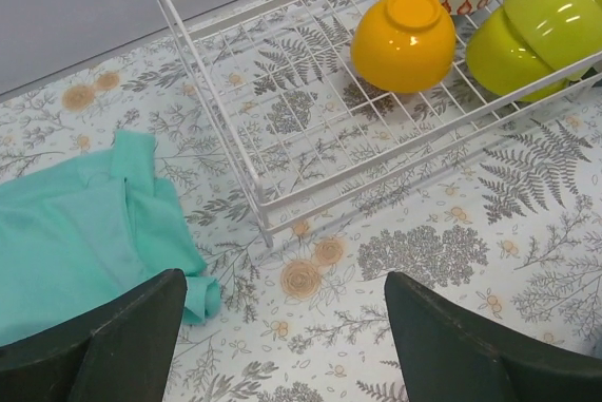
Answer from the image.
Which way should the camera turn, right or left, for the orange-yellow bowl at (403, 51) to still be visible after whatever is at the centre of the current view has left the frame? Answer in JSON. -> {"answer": "right"}
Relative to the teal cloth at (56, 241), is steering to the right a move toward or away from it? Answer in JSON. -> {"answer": "away from"}
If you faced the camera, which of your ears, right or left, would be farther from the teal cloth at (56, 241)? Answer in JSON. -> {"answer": "left"}
